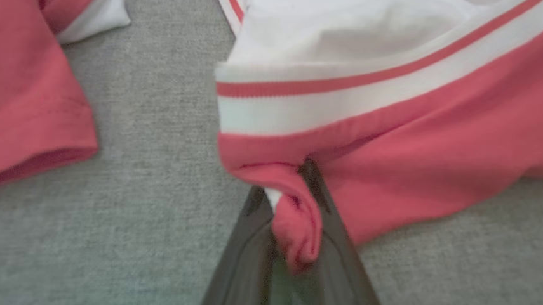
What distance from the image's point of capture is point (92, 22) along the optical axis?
12.5 cm

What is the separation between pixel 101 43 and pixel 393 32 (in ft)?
0.370

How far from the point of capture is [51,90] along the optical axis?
0.328 feet

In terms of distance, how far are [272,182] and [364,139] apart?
0.117ft

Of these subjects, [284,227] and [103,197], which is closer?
[284,227]

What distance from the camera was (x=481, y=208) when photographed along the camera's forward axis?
0.095 meters

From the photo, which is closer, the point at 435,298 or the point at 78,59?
the point at 435,298

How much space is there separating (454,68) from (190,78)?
0.094 m

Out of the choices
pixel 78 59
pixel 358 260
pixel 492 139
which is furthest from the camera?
pixel 78 59

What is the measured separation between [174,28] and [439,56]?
0.105 m

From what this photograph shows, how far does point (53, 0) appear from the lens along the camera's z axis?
4.47 inches

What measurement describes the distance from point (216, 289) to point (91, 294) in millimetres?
44

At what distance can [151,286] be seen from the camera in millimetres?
85

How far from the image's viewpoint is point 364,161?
9.3cm

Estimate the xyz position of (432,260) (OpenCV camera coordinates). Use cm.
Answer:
(4.7, 3.1, 8.8)

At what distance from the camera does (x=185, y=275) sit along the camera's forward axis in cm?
8.6

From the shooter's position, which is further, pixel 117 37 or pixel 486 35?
pixel 117 37

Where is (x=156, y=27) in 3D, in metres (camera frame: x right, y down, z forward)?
(-0.048, -0.053, 0.131)

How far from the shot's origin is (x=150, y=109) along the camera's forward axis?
0.110 m

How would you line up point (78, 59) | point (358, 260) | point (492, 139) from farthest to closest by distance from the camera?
point (78, 59)
point (492, 139)
point (358, 260)

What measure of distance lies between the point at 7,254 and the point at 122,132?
0.046 meters

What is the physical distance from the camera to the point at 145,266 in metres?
0.087

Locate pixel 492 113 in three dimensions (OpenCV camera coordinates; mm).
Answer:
(75, -13, 99)
